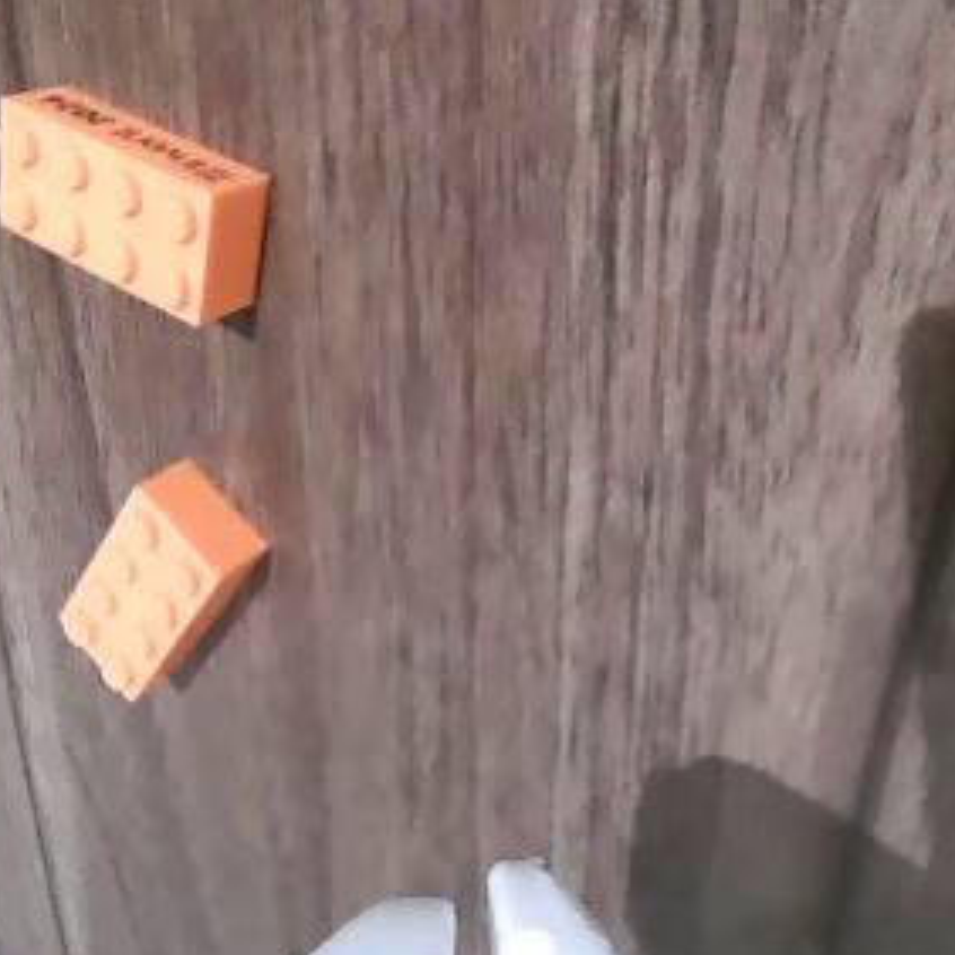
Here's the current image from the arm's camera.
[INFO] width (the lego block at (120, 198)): 1.9 centimeters
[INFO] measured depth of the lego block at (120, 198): 13.7 centimeters
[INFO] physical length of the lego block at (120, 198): 3.5 centimeters
